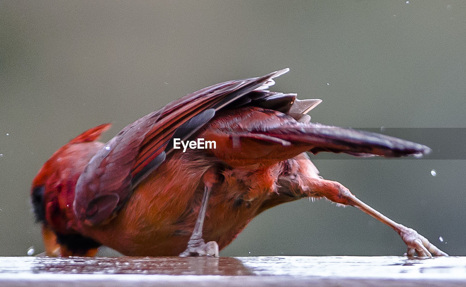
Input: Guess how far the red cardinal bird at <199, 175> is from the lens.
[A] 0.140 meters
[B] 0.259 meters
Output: [B]
